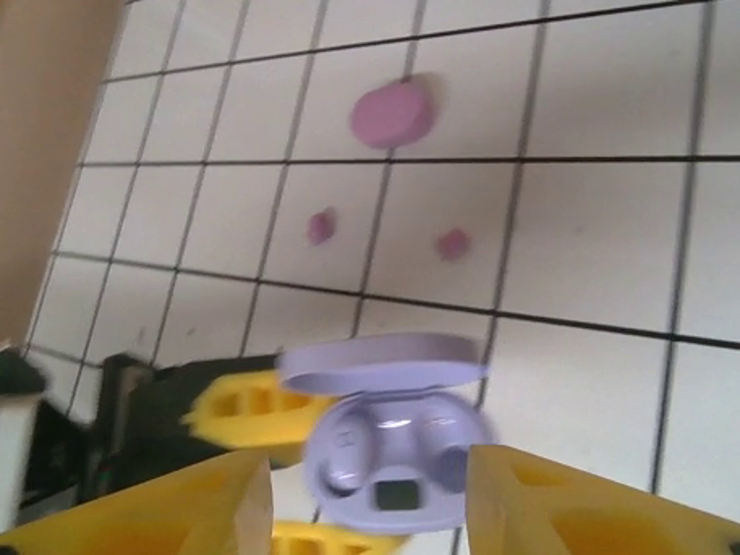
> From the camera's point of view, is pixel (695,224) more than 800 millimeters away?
No
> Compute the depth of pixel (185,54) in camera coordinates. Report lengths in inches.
24.9
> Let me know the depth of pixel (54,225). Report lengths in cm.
70.0
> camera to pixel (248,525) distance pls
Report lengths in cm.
7.9
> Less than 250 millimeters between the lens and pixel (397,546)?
Yes
